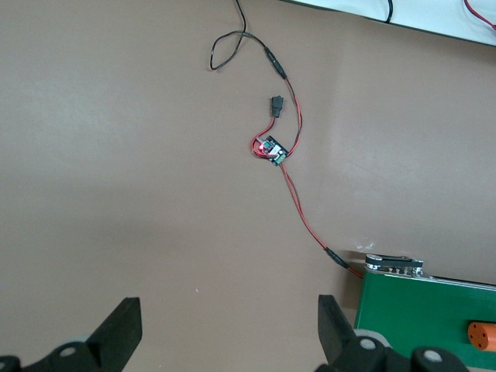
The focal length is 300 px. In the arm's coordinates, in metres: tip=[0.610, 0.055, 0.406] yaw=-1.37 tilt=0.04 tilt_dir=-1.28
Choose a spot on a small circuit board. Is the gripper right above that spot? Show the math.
Small circuit board: pixel (271, 147)
Going straight down, the gripper lands at: (237, 203)
Error right in the image ≈ 0.068 m
Error up in the image ≈ 0.105 m
Image right, in the arm's axes = (cos(yaw), sin(yaw)) = (cos(-1.37), sin(-1.37)) = (0.199, -0.980)
Image up, in the arm's axes = (-sin(yaw), cos(yaw)) = (0.980, 0.199)
Move = error right · image right + error up · image up = 0.068 · (0.199, -0.980) + 0.105 · (0.980, 0.199) = (0.116, -0.046) m
New position = tip + move = (0.610, 0.055) + (0.116, -0.046) = (0.726, 0.009) m
Length of the move = √(0.116² + (-0.046)²) = 0.125 m
Lined up (within 0.02 m)? 0.125 ≥ 0.02, so no
